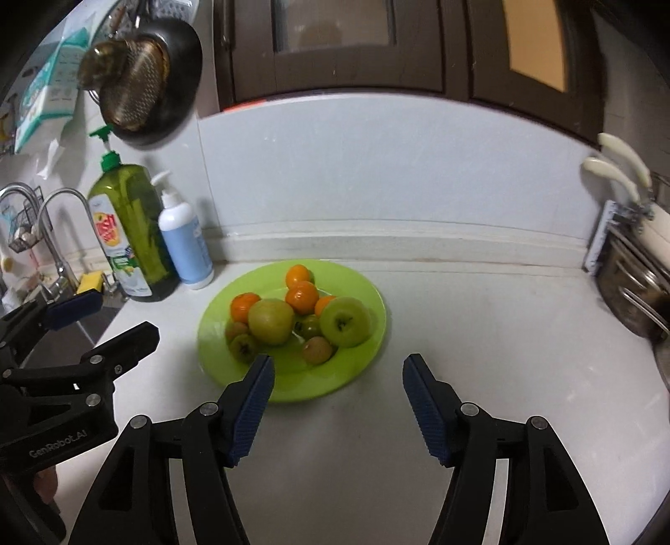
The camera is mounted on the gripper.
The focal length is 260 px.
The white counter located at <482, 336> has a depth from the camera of 271 millimetres.
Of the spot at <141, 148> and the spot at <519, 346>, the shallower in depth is the spot at <519, 346>.
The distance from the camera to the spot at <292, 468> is 173 millimetres.
